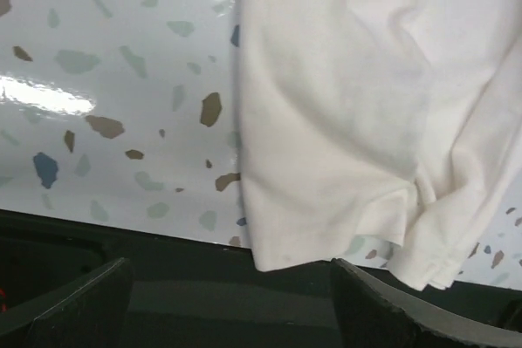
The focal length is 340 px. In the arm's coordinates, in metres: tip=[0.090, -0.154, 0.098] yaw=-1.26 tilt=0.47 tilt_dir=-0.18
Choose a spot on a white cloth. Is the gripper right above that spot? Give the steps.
White cloth: pixel (381, 105)
Going straight down, the gripper lands at: (203, 193)
Gap right in the picture ≈ 0.122 m
Gap up in the picture ≈ 0.055 m
Picture right, in the arm's axes = (cos(yaw), sin(yaw)) = (cos(-1.26), sin(-1.26)) = (0.306, -0.952)
Picture up, in the arm's axes = (-sin(yaw), cos(yaw)) = (0.952, 0.306)
Move = gap right * picture right + gap up * picture up = 0.122 * (0.306, -0.952) + 0.055 * (0.952, 0.306) = (0.090, -0.099) m
Target = tip + move = (0.090, -0.154) + (0.090, -0.099) = (0.180, -0.253) m
Distance to move = sqrt(0.090^2 + (-0.099)^2) = 0.134 m
Lined up (within 0.02 m)? 0.134 >= 0.02, so no
